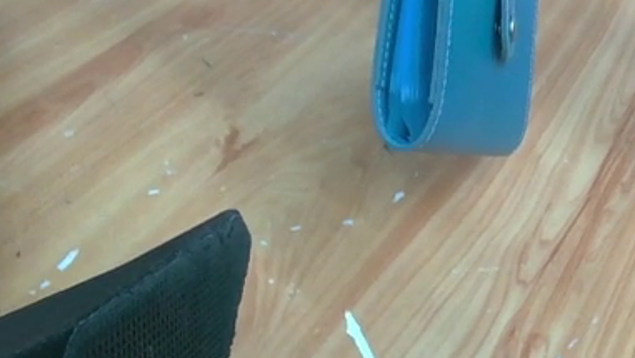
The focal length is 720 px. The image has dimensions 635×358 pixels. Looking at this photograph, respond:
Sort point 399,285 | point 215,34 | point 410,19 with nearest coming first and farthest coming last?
point 410,19, point 399,285, point 215,34

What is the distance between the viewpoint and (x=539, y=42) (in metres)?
0.380

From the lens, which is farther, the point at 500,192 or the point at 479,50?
the point at 500,192

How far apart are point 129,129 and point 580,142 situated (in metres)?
0.207

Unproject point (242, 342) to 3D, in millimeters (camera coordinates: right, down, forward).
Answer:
(-24, 56, 262)

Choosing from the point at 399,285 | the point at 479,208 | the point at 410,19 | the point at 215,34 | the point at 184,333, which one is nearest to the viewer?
the point at 184,333

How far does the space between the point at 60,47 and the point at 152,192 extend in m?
0.080

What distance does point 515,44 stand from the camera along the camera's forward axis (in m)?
0.258

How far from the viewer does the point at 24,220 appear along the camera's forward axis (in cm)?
27.5

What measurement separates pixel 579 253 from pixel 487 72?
11.3 centimetres

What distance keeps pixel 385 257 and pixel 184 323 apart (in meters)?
0.174

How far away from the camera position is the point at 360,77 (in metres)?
0.341

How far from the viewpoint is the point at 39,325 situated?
9.7 cm

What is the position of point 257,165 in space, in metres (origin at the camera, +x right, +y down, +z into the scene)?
(-0.023, -0.006, 0.304)

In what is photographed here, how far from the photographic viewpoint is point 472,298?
0.284 metres

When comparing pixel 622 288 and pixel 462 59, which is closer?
pixel 462 59

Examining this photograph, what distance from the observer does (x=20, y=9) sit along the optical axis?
32.8 cm

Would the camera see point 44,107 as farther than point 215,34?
No

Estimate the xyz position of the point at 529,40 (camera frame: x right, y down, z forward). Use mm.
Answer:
(84, -55, 274)

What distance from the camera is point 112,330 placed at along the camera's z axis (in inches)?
3.93

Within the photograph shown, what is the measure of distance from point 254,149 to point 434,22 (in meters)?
0.112

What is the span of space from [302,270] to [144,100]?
98mm

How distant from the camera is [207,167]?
29.9cm
